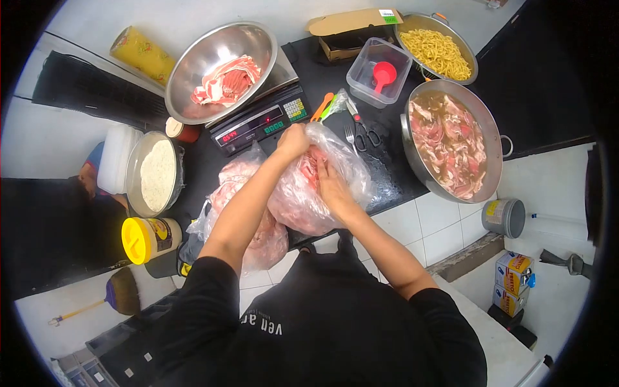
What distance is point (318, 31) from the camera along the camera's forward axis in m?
0.455

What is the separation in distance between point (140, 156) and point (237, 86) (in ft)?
1.881

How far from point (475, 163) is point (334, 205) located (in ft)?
1.734

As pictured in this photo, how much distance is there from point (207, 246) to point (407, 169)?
0.617 meters

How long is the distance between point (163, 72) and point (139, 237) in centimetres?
55.8

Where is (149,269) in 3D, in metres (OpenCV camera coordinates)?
(-0.743, 0.363, 0.711)

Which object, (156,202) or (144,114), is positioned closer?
(144,114)

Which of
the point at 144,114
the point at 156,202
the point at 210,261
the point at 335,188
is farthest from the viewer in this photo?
the point at 156,202

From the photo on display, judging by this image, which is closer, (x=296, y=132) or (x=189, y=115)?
(x=296, y=132)

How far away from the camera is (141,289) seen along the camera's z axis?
1.193m

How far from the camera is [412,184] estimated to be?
1.932 feet

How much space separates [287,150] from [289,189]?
0.285ft

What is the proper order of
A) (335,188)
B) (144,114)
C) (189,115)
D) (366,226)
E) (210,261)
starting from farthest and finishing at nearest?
(189,115)
(144,114)
(335,188)
(366,226)
(210,261)

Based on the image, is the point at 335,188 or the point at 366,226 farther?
the point at 335,188

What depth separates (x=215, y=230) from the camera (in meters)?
0.310

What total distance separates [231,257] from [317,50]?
2.502 ft

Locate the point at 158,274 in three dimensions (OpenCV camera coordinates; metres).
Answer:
(-0.668, 0.372, 0.705)

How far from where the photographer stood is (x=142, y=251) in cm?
47.3

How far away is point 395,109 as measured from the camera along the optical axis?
581 millimetres

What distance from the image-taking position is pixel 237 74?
491mm

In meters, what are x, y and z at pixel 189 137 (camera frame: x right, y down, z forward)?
(-0.426, -0.227, 0.651)

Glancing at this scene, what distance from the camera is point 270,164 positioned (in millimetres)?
368

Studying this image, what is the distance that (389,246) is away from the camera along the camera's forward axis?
340 mm
